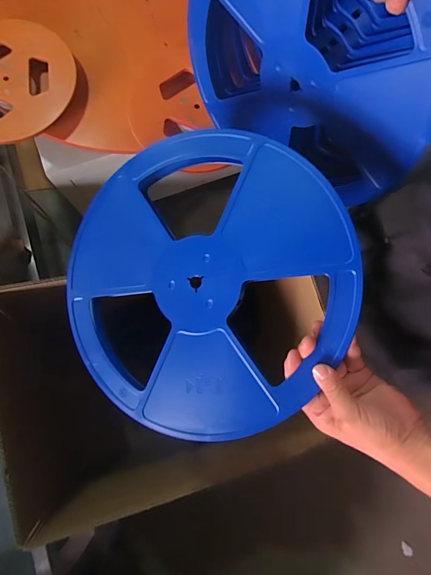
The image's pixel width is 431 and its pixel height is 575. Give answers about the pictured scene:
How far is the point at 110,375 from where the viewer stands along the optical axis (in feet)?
1.355

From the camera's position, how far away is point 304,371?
0.355 m

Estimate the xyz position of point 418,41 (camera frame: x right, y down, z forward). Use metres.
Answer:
(0.170, -0.207, 0.307)

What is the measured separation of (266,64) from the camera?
41.6 centimetres

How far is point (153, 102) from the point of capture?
717mm

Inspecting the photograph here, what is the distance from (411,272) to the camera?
34.3 cm

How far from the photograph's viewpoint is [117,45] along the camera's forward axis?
760mm

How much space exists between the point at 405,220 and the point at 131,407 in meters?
0.332

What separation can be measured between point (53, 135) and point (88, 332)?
492 millimetres

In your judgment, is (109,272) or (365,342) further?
(365,342)

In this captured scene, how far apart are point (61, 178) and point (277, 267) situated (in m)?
0.678

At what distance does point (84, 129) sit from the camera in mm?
722

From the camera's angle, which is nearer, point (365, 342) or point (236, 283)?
point (236, 283)

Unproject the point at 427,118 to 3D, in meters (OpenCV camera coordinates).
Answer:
(0.202, -0.161, 0.348)

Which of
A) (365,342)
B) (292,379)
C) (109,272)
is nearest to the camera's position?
(292,379)

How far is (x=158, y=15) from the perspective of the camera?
761mm

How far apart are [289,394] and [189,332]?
0.117 metres

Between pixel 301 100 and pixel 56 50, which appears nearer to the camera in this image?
pixel 301 100

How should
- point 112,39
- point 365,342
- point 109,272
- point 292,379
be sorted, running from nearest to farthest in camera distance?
point 292,379, point 109,272, point 365,342, point 112,39

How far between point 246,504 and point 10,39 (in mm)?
1319

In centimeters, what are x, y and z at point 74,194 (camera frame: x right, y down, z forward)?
(-35.0, -23.0, 90.5)

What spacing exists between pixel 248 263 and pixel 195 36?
31.1cm

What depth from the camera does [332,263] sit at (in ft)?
1.135
